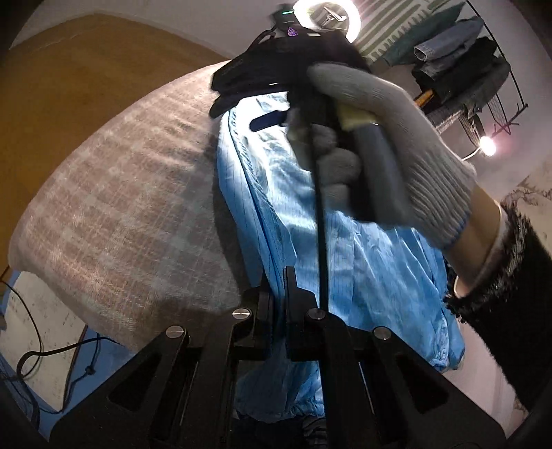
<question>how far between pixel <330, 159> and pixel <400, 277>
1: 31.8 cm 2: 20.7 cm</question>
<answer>1: 31.8 cm</answer>
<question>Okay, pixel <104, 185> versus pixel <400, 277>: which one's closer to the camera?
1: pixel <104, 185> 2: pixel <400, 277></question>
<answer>1: pixel <104, 185></answer>
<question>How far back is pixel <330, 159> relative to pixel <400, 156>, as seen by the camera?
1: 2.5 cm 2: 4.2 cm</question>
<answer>1: 2.5 cm</answer>
